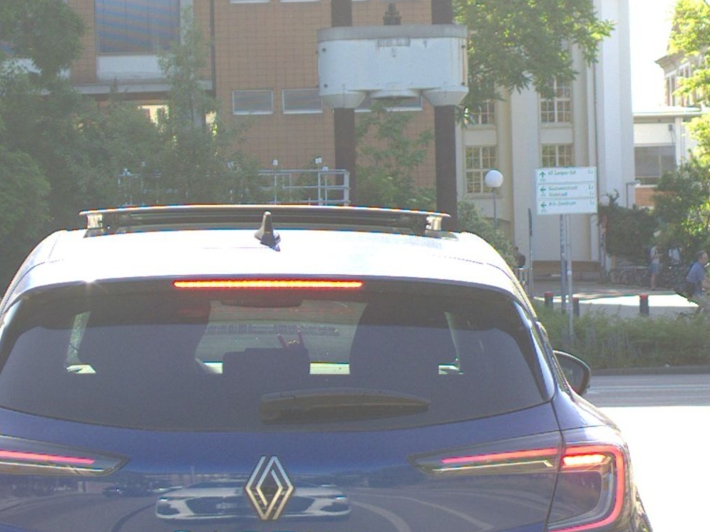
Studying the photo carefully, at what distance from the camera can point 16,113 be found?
53.1 m

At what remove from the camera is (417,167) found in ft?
220

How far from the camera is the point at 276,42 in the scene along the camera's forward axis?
79505 mm

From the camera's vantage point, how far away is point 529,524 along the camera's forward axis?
4.95 meters

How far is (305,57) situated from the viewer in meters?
79.6

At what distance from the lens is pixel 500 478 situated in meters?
4.99

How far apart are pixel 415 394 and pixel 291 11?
246 ft

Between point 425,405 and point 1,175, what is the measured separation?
161ft

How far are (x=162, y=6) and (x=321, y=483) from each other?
248 ft

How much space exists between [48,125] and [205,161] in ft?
76.9

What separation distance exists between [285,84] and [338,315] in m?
74.6

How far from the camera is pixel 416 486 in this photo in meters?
4.92

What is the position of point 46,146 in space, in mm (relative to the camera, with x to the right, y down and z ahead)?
(-7759, -2998, 61418)

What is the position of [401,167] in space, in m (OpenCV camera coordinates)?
(1.21, -2.57, 63.88)

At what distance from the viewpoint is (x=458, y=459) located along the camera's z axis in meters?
4.96

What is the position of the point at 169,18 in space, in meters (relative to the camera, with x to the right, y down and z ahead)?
(-6.05, -8.00, 79.62)

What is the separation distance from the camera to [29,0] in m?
54.7
